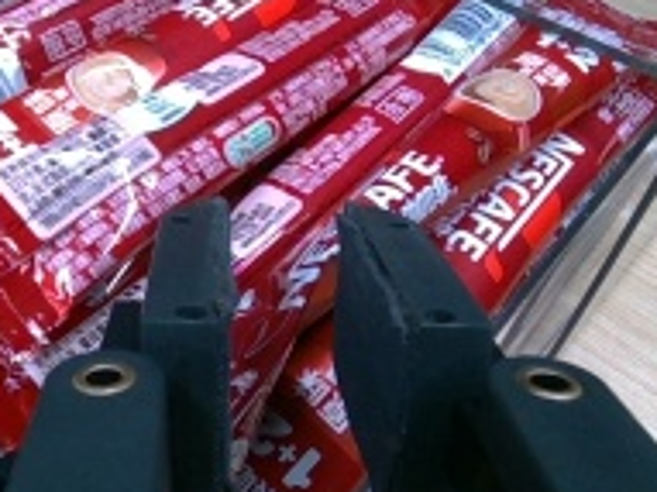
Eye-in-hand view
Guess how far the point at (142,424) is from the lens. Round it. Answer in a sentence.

That's 6 cm.

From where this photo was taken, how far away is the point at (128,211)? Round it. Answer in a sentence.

Its depth is about 12 cm.

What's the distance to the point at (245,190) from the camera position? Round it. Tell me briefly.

About 14 cm.

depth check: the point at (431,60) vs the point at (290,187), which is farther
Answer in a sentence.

The point at (431,60) is deeper.

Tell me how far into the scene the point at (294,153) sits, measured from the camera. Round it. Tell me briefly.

About 15 cm from the camera.

